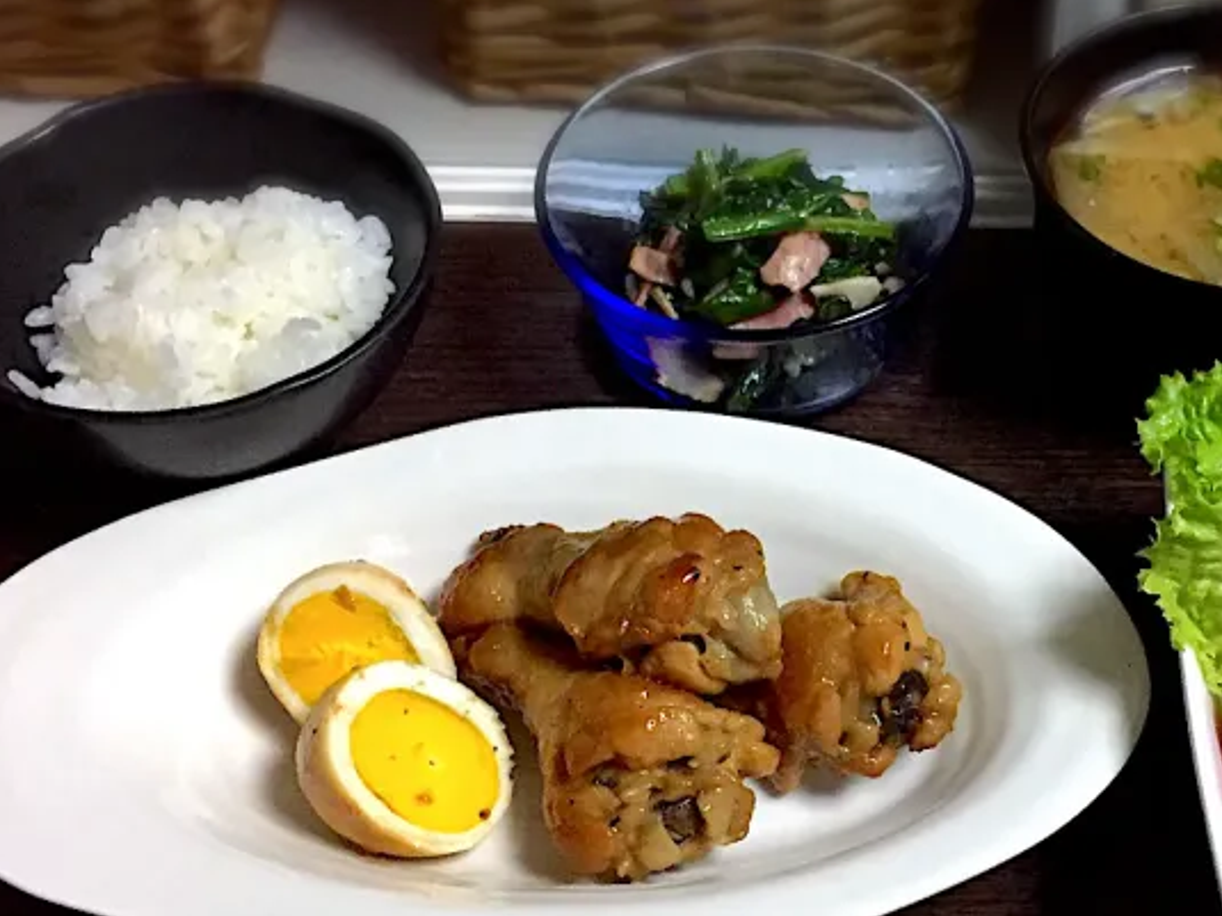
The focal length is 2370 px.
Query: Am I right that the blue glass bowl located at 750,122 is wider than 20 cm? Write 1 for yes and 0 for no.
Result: 0
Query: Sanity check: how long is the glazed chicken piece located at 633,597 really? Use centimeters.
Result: 6.3 cm
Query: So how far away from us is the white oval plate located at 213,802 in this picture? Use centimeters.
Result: 47.6 cm
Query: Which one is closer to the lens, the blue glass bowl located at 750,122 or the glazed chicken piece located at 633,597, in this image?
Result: the glazed chicken piece
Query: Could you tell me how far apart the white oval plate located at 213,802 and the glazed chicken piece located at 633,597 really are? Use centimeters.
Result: 9.5 cm
